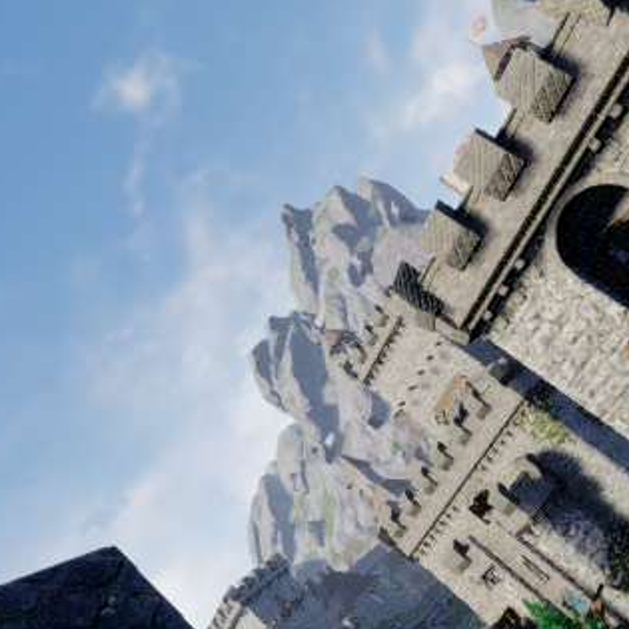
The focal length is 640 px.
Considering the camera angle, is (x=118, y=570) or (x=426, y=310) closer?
(x=118, y=570)

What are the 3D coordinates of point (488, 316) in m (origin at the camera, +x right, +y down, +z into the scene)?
(5.85, 0.15, 20.97)

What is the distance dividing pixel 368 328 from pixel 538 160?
49.3m

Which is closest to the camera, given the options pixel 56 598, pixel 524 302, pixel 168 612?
pixel 56 598

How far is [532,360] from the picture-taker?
20.7m

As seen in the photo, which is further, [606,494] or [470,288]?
[606,494]

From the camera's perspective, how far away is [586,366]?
19659mm

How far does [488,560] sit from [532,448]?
954cm

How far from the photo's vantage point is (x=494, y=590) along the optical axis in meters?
52.5

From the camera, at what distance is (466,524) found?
5315 centimetres

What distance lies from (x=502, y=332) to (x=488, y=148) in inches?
232

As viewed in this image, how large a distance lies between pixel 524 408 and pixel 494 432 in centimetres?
320

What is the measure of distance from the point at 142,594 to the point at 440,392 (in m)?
64.2

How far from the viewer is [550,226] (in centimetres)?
1965

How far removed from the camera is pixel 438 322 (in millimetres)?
21964

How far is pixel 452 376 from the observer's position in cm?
6363

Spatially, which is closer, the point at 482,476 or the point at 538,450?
the point at 538,450

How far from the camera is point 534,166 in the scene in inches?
760

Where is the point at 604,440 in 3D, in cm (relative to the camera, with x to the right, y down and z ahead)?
(2255, 986, 4726)

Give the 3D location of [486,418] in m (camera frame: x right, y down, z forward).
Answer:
(14.05, 8.56, 50.20)

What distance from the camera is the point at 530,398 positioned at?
157 feet

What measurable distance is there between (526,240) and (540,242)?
54 centimetres

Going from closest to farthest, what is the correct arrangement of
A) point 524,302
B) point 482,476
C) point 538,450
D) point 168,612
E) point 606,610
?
point 168,612
point 524,302
point 606,610
point 538,450
point 482,476
